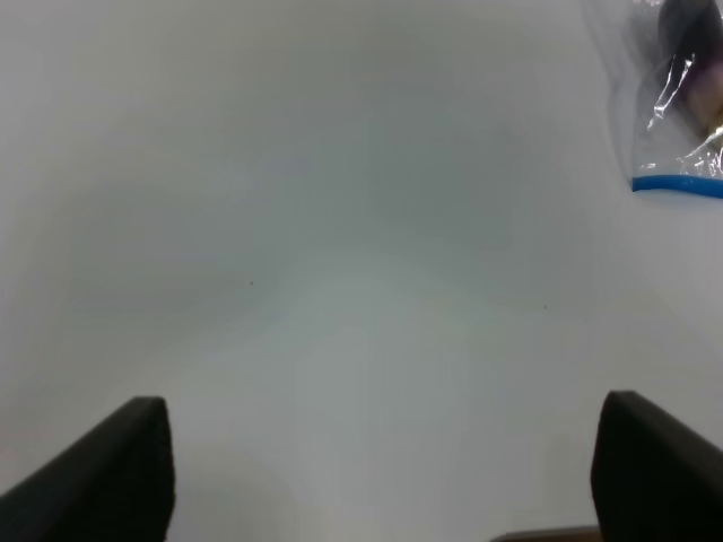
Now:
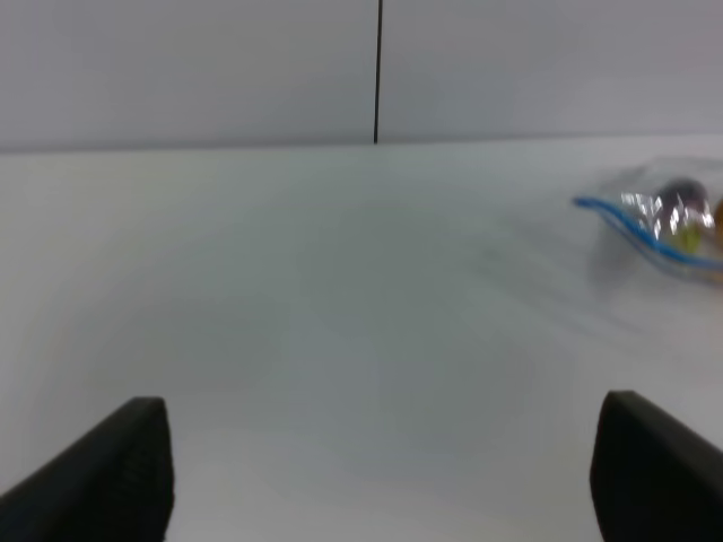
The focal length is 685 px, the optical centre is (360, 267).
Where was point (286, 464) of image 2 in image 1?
[259, 238]
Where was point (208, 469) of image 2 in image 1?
[177, 240]
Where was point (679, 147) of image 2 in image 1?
out of view
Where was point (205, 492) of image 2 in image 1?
[173, 261]
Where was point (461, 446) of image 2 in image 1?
[442, 225]
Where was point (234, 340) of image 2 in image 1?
[203, 121]
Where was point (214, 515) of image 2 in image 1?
[183, 282]
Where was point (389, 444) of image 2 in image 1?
[367, 222]
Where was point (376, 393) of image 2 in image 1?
[355, 175]
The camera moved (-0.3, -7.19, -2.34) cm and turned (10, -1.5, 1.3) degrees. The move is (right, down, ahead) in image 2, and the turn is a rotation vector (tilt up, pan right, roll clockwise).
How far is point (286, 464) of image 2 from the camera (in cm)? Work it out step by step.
In image 1: (259, 238)
Lens distortion: small
With the camera's turn undone = (259, 238) rotated by (-10, 1.5, -1.3) degrees = (277, 360)
Shift in y = 360 - 464 = -104 px
Pixels from centre = 360 - 267 = 93 px
Depth = (focal length * move down - pixels from centre * move ahead) / shift = (685 * (-7.19) - 93 * (-2.34)) / (-104) = (-4925.15 - (-217.62)) / (-104) = -4707.53 / (-104) = 45.3 cm
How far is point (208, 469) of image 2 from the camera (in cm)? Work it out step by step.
In image 1: (177, 240)
Lens distortion: small
With the camera's turn undone = (177, 240) rotated by (-10, 1.5, -1.3) degrees = (195, 364)
Shift in y = 364 - 469 = -105 px
Pixels from centre = 364 - 267 = 97 px
Depth = (focal length * move down - pixels from centre * move ahead) / shift = (685 * (-7.19) - 97 * (-2.34)) / (-105) = (-4925.15 - (-226.98)) / (-105) = -4698.17 / (-105) = 44.7 cm
